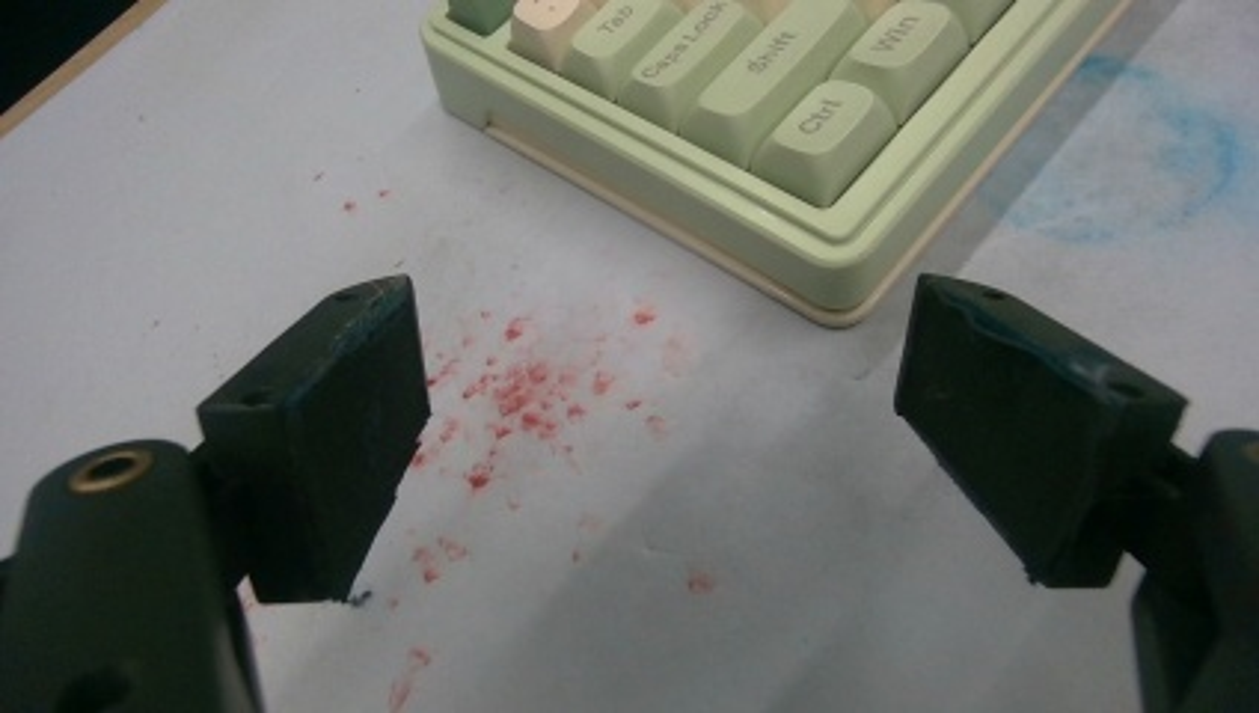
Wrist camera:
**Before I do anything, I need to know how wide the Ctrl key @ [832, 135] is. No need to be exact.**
2 cm

